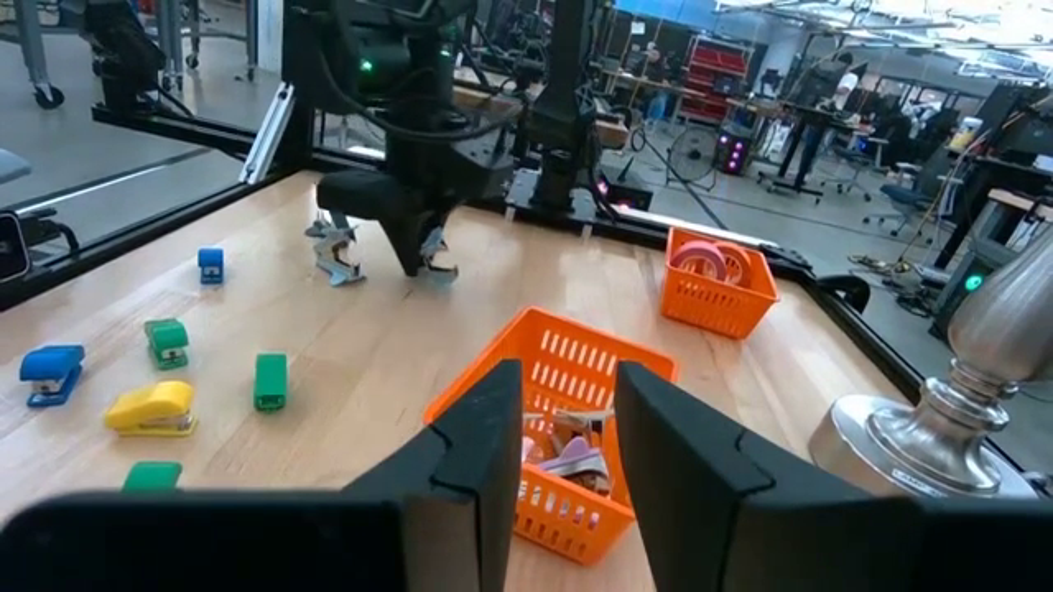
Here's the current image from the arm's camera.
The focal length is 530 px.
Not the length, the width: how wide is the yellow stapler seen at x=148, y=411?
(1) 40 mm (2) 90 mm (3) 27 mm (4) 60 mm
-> (3) 27 mm
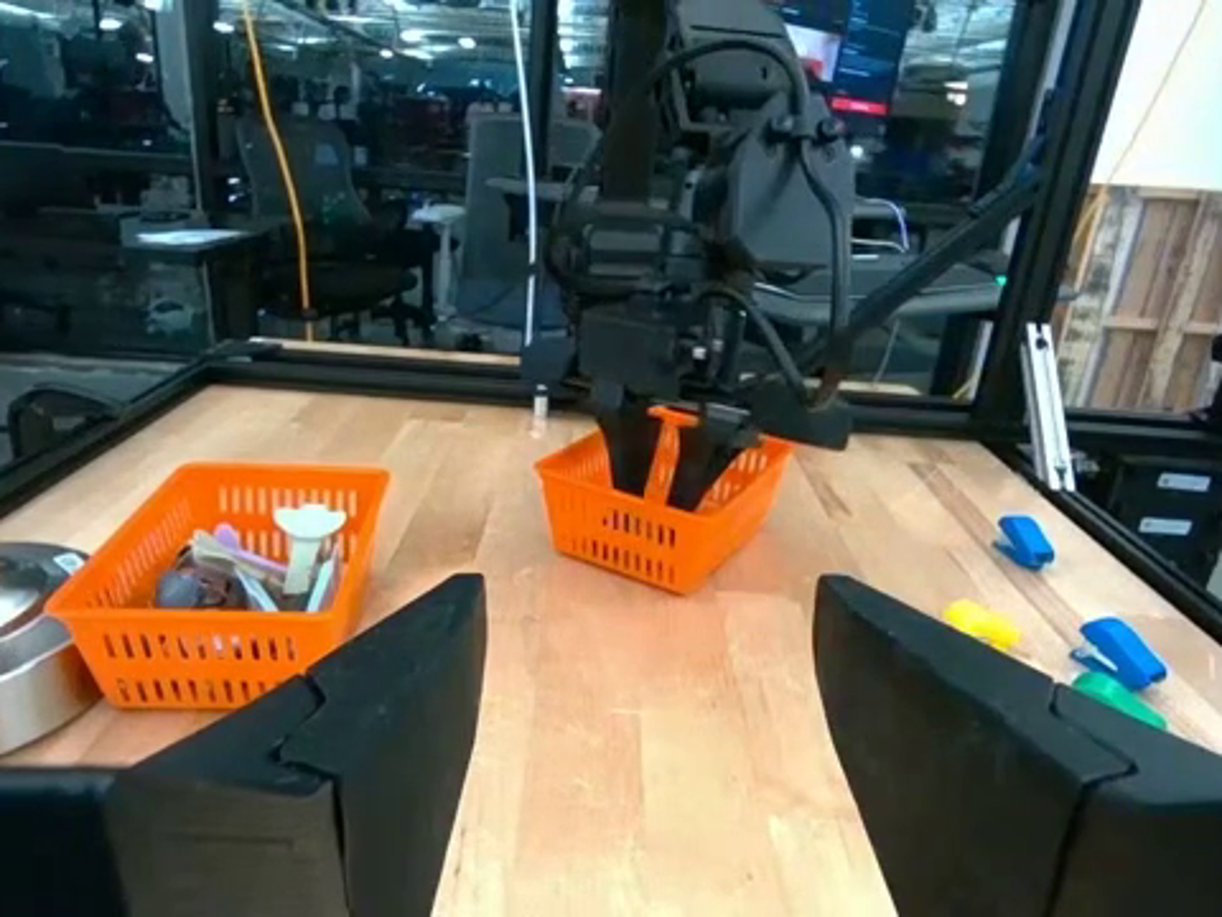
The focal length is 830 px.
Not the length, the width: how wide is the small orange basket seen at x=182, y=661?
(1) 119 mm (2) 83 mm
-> (1) 119 mm
